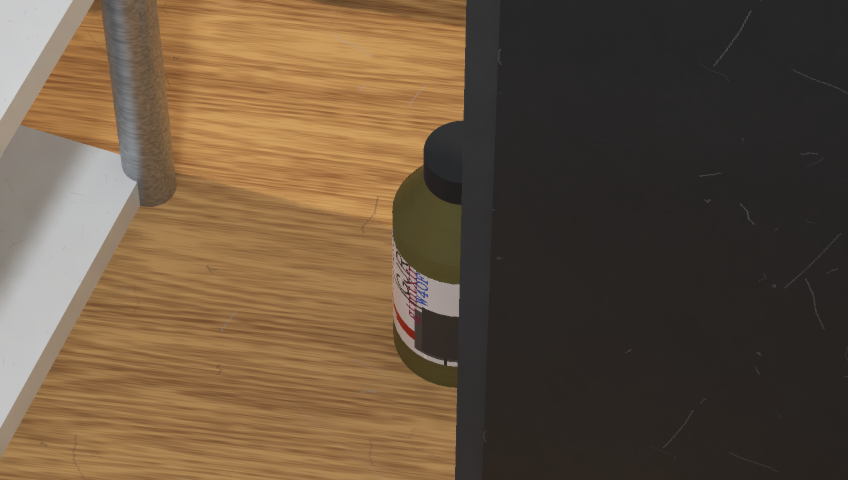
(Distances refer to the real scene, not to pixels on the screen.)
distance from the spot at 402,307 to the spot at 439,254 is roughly 5.0 cm
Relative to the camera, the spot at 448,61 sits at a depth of 121.1 cm.
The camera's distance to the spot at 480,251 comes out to 81.2 cm.
